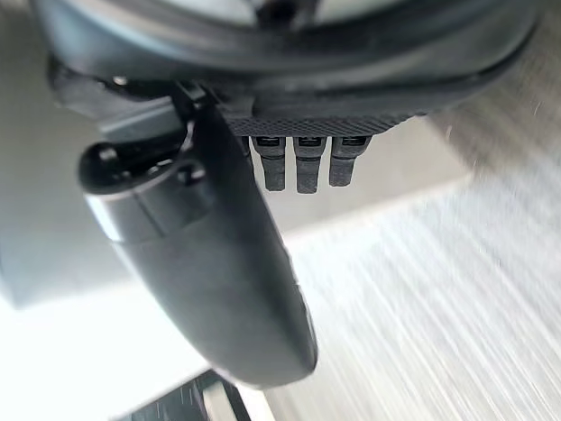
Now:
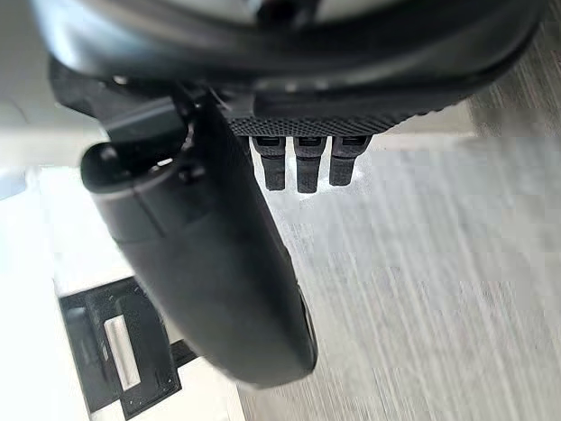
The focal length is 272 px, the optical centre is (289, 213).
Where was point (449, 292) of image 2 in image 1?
[509, 335]
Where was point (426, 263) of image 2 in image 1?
[472, 309]
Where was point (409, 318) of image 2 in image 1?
[479, 376]
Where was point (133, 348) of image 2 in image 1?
out of view
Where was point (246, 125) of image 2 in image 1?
on the gripper
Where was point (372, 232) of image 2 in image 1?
[406, 287]
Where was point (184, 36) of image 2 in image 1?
on the gripper
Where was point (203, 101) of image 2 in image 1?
on the gripper
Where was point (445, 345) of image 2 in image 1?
[527, 398]
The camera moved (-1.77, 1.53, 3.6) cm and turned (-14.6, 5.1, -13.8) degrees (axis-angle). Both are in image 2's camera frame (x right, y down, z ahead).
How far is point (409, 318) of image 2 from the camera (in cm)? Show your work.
Same point in image 1: (479, 376)
Lens distortion: small
Without the rotation = (479, 376) rotated by (14.6, -5.1, 13.8) degrees = (397, 318)
Parallax in x = 397 - 409 = -12 px
Pixels from centre = 397 - 289 = 108 px
Depth = (focal length * move right - pixels from centre * move ahead) / parallax = (272 * (-1.77) - 108 * 3.6) / (-12) = (-481.44 - 388.8) / (-12) = -870.24 / (-12) = 72.5 cm
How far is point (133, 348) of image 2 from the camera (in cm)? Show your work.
Same point in image 1: out of view, so can't triangulate
Depth: about 111.6 cm
